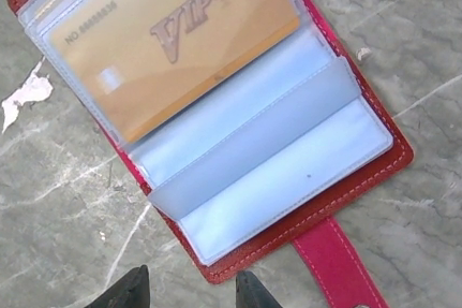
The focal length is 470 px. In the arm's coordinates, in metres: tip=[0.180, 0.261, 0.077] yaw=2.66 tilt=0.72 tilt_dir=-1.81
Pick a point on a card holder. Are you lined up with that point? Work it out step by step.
Card holder: at (282, 171)
Going straight down, the gripper lands at: (222, 241)
Error right in the picture ≈ 0.025 m
Error up in the picture ≈ 0.031 m
Picture right, in the arm's axes = (cos(yaw), sin(yaw)) = (cos(2.66), sin(2.66)) = (-0.886, 0.463)
Picture up, in the arm's axes = (-sin(yaw), cos(yaw)) = (-0.463, -0.886)
Move = error right × picture right + error up × picture up = 0.025 × (-0.886, 0.463) + 0.031 × (-0.463, -0.886) = (-0.037, -0.016) m
Target = tip + move = (0.180, 0.261) + (-0.037, -0.016) = (0.143, 0.245) m
Distance to move = √((-0.037)² + (-0.016)²) = 0.040 m
Lined up (within 0.02 m)? 0.040 ≥ 0.02, so no
